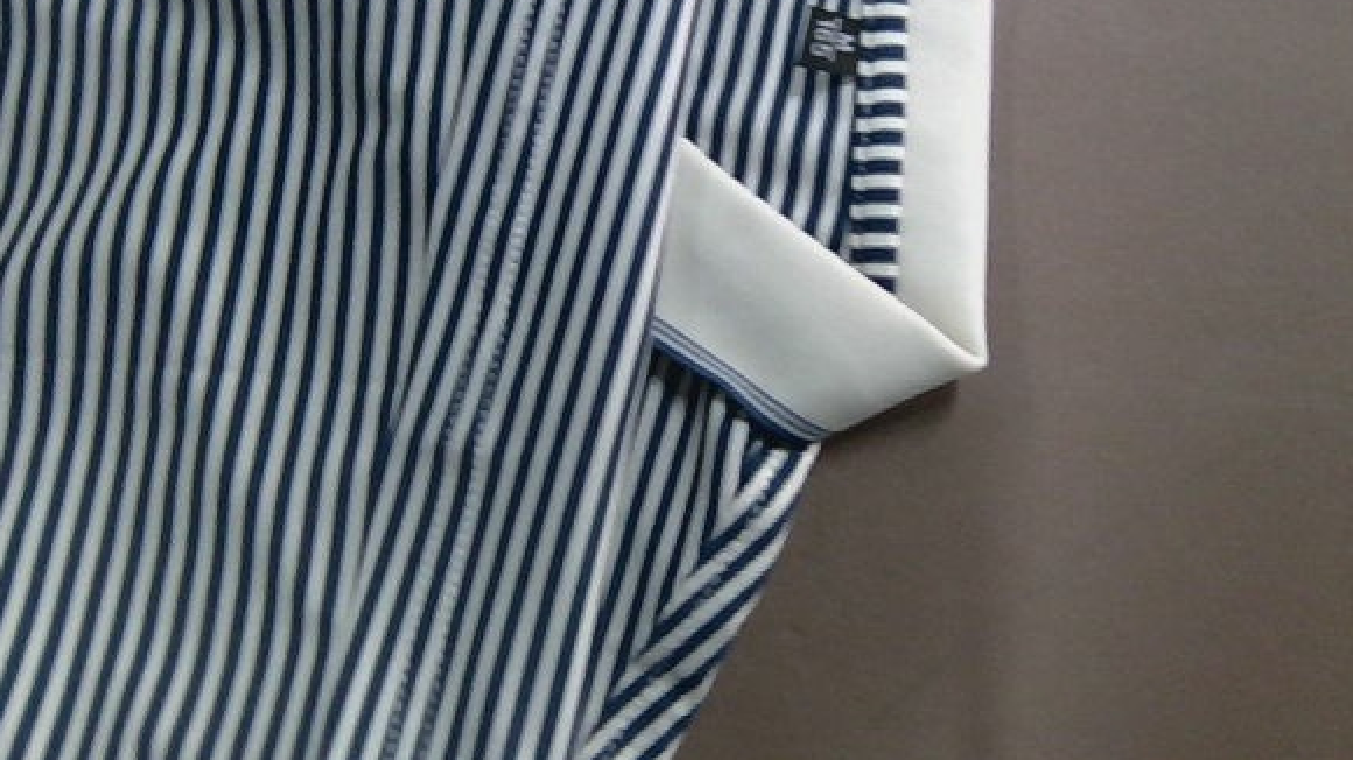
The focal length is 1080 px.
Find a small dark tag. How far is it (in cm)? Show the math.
Location: (831, 43)
Edges: (825, 72), (839, 13)
Size in pixels = √((839 − 825)² + (72 − 13)²) = 61 px
Physical size ≈ 1.4 cm
Depth = focal length × physical size ÷ size in pixels = 1080 × 1.4 ÷ 61 = 24.8 cm
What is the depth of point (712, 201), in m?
0.240
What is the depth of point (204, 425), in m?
0.230
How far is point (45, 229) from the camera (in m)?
0.238
